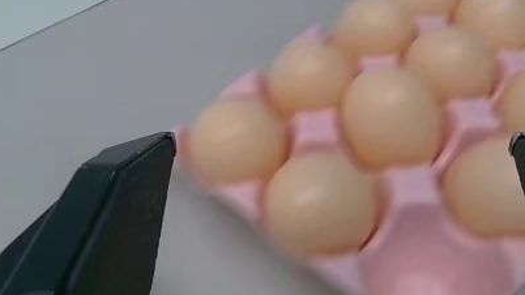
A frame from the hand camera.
Prompt: Width across the egg at (319, 201), please. Roughly is fine.
Response: 4 centimetres

